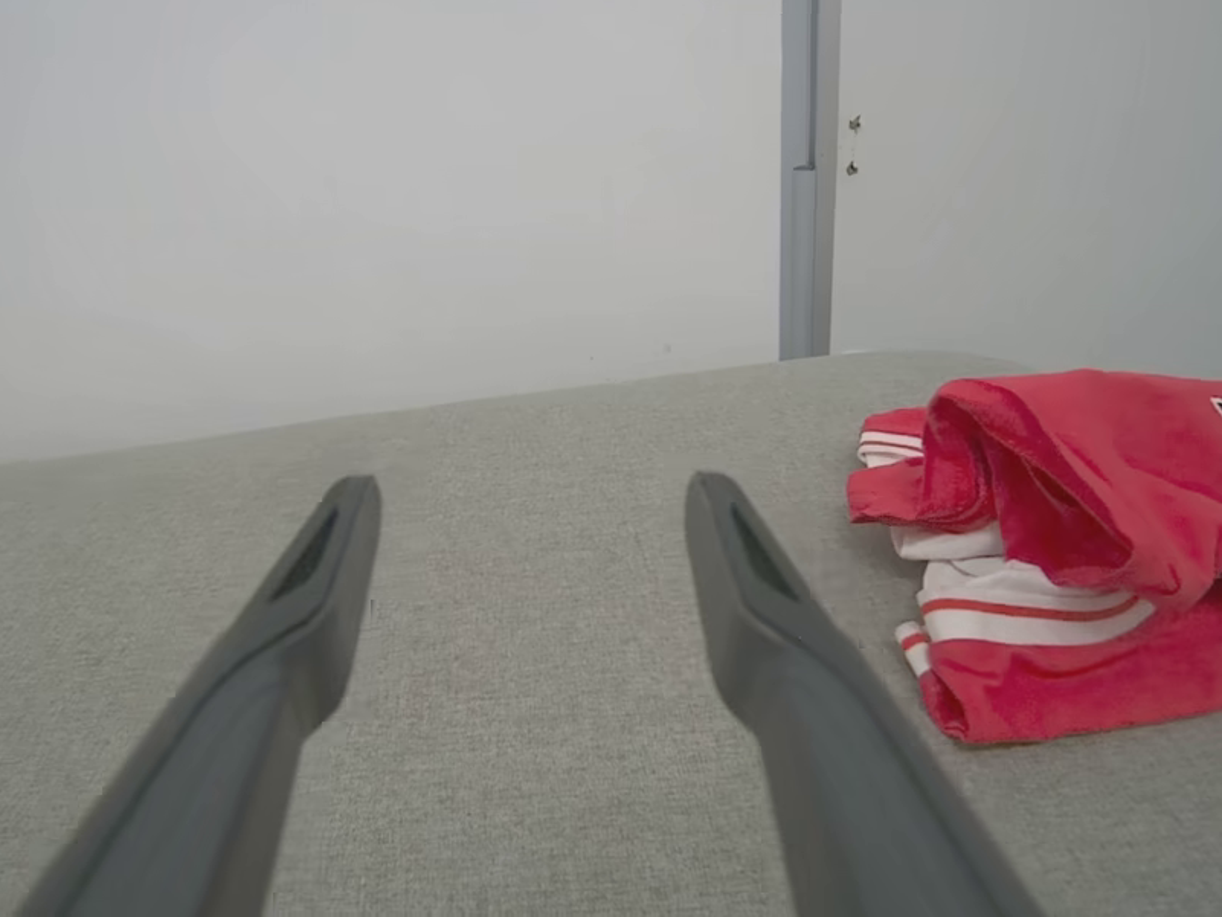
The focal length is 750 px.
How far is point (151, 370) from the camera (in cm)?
68.0
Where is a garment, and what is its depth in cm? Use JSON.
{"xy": [1112, 536], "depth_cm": 22.1}
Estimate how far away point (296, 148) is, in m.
0.613
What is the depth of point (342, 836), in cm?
23.2
